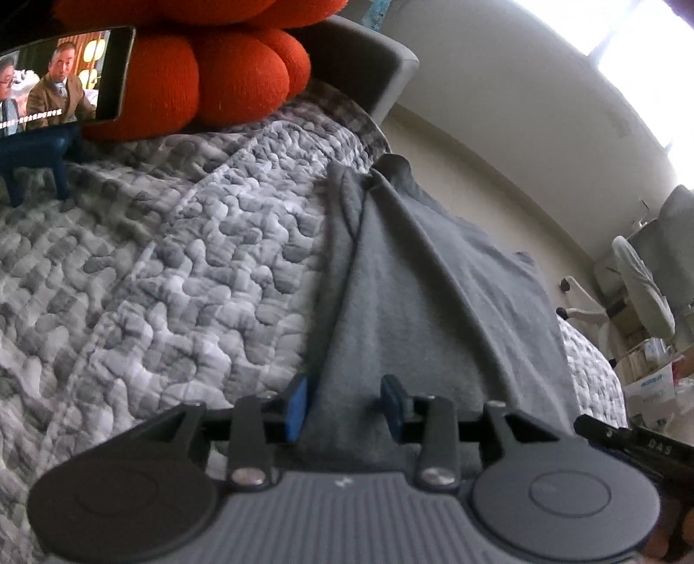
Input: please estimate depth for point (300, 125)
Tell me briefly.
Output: From the viewpoint of this photo, point (300, 125) is 0.368 m away.
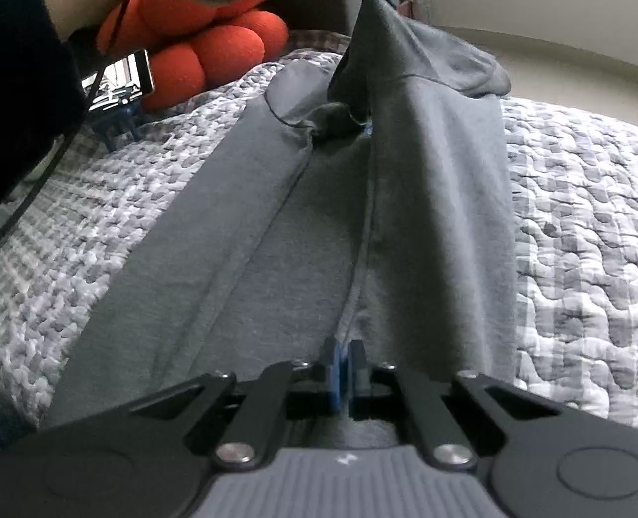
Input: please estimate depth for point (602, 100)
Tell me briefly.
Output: From the viewpoint of this photo, point (602, 100) is 1.141 m away.
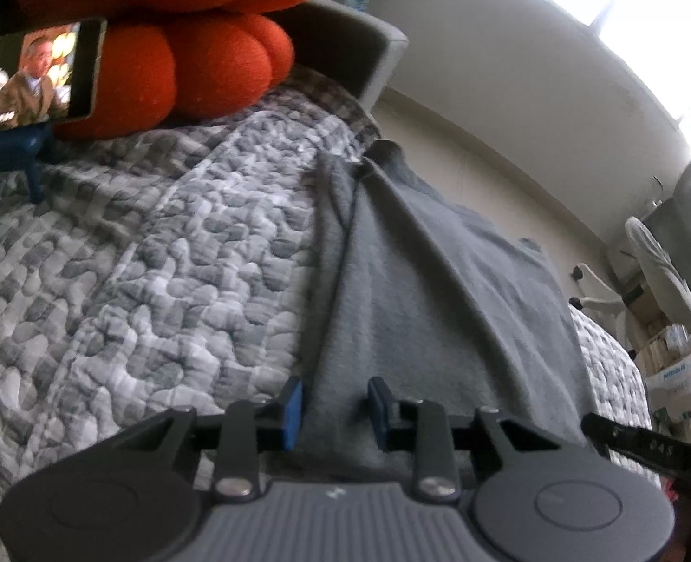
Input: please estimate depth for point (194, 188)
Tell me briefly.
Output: From the viewpoint of this photo, point (194, 188) is 0.222 m away.
